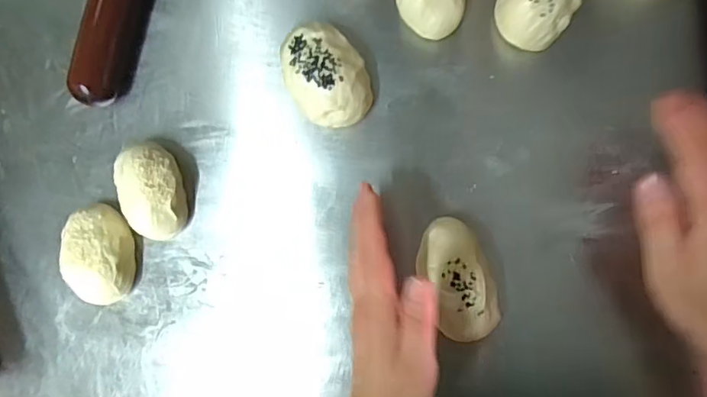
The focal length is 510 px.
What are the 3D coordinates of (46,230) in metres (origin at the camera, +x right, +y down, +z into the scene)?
(-0.283, 0.029, 0.468)

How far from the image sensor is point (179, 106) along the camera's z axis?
0.460 metres

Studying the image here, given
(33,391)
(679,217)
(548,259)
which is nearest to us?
(679,217)

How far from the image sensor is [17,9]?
1.563 feet

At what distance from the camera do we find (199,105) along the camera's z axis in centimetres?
46.3

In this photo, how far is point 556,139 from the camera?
1.341ft

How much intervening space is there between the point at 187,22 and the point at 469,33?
258 mm

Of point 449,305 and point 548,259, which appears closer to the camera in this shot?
point 449,305

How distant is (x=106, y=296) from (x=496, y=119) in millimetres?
357

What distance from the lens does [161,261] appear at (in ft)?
1.481

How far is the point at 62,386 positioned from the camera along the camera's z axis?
459 mm

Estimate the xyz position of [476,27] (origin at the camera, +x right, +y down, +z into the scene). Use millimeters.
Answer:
(100, -141, 416)

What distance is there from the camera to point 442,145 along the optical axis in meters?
0.418

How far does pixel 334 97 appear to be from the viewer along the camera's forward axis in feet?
1.290

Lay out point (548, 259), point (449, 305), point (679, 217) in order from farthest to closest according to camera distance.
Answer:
point (548, 259) > point (449, 305) > point (679, 217)

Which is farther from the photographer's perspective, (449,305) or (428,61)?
(428,61)

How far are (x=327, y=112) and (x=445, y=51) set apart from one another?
113 millimetres

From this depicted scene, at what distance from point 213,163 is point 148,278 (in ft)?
0.385

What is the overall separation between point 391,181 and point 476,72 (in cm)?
11.4

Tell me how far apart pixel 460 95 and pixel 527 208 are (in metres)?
0.107

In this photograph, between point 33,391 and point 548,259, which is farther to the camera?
point 33,391

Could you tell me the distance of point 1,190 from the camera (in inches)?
18.92

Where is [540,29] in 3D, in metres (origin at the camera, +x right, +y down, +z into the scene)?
(0.141, -0.128, 0.384)
